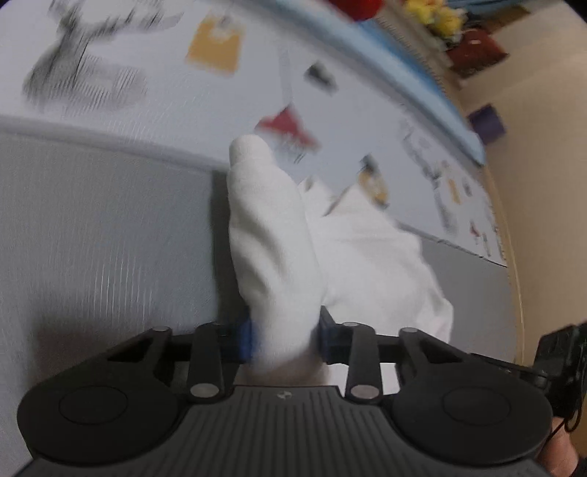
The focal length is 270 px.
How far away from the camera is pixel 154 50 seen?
0.642 feet

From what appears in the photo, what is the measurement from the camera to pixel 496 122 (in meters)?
1.065

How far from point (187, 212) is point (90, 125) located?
4.16 inches

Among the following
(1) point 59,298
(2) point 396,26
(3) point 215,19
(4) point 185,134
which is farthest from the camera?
(2) point 396,26

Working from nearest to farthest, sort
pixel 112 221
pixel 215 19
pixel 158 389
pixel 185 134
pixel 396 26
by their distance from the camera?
pixel 158 389, pixel 112 221, pixel 185 134, pixel 215 19, pixel 396 26

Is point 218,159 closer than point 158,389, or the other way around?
point 158,389

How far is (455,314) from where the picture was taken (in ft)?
1.315

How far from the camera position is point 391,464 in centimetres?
3.6

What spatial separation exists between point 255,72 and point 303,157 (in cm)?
12.2

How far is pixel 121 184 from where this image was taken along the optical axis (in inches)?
6.15

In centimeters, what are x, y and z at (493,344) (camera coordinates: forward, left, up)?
(53.8, -55.3, -26.6)

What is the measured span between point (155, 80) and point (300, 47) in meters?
0.274

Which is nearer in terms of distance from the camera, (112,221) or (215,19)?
(112,221)

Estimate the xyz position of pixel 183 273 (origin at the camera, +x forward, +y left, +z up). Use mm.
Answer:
(168, 67, -18)

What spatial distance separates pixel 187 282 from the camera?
0.168 m

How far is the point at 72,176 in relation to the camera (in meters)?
0.135

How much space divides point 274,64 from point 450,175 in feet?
1.763

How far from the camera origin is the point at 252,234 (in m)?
0.143

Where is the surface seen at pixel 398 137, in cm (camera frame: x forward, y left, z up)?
(44.9, -20.6, 19.9)

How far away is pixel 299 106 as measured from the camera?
0.298m

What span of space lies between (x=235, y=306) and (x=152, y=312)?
58 millimetres

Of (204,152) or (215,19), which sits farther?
(215,19)
